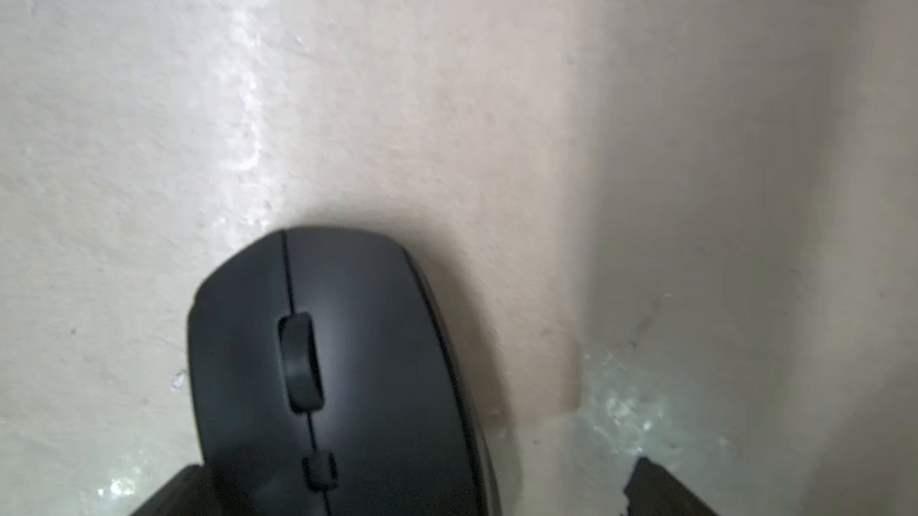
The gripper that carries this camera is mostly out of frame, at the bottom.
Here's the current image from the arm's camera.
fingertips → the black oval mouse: 23 mm
